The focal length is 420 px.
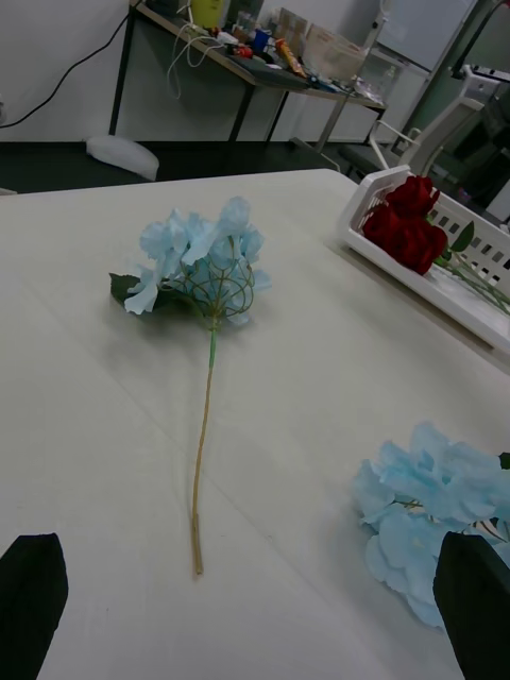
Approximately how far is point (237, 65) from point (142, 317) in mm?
1716

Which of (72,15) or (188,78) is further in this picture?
(188,78)

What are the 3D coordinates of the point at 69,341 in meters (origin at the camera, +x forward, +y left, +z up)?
(0.354, 0.156, -0.001)

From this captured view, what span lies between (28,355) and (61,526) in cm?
14.2

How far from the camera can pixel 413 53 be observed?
13.061ft

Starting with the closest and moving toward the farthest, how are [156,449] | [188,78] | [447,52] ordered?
1. [156,449]
2. [188,78]
3. [447,52]

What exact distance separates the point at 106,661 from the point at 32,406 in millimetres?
169

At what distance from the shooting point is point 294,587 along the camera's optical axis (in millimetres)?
280

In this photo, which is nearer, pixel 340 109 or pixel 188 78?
pixel 188 78

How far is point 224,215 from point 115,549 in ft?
0.900

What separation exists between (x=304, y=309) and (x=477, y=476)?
30.5 centimetres

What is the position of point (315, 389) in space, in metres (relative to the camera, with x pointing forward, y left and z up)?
(0.433, -0.065, -0.051)

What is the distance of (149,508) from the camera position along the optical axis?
0.280m

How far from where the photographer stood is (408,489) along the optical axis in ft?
0.931

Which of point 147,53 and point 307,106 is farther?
point 307,106

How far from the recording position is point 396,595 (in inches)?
11.93

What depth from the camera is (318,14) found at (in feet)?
9.245

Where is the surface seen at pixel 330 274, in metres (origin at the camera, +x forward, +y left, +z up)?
(0.633, -0.119, 0.100)

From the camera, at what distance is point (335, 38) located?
242.5cm

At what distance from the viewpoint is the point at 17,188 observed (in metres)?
1.724

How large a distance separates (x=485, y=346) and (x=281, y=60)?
84.10 inches

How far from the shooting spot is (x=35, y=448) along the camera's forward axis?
279 mm

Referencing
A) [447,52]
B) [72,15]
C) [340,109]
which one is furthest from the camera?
[447,52]
